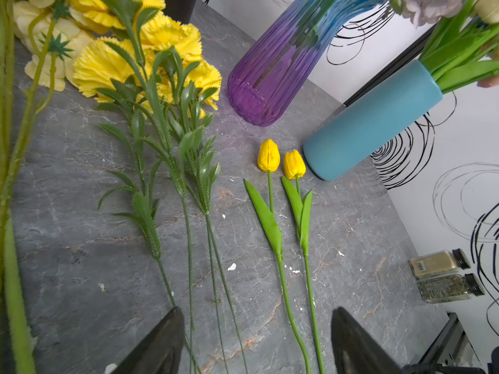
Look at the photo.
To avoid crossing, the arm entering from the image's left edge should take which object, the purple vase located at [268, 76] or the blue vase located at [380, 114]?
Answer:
the purple vase
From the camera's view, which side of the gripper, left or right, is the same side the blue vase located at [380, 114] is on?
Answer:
right
